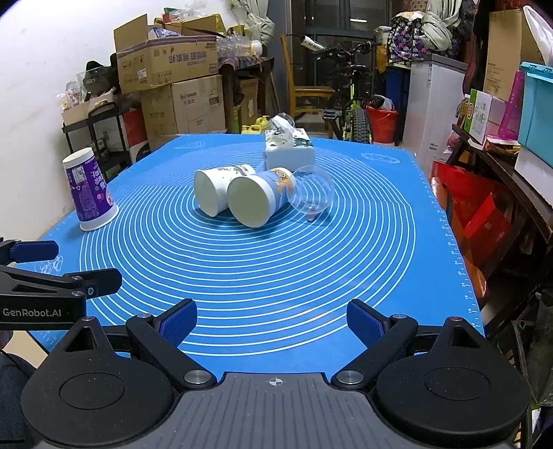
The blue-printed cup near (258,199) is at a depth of 31 cm.
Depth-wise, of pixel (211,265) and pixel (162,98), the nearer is pixel (211,265).
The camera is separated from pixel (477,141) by 72 cm.
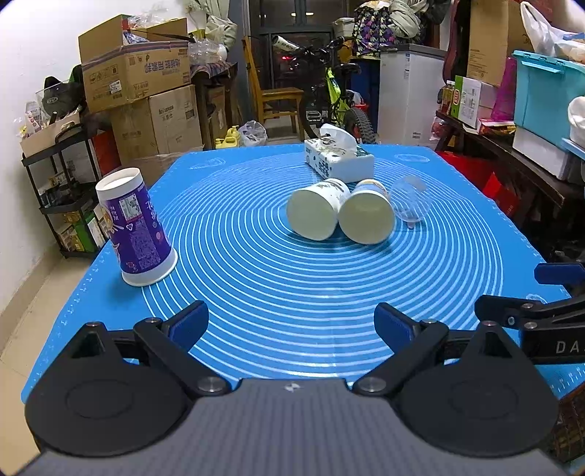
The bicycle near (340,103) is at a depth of 115 cm.
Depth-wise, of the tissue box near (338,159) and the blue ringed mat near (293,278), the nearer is the blue ringed mat.
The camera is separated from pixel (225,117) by 176 cm.
